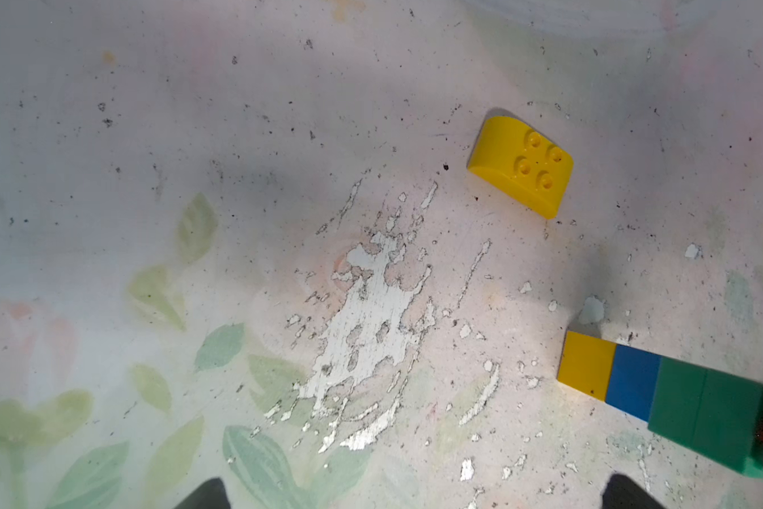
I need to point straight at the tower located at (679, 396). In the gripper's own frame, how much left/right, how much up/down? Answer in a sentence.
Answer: It's 11.1 cm right and 3.0 cm down.
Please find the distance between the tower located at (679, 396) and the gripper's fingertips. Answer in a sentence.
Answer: It's 12.9 cm.
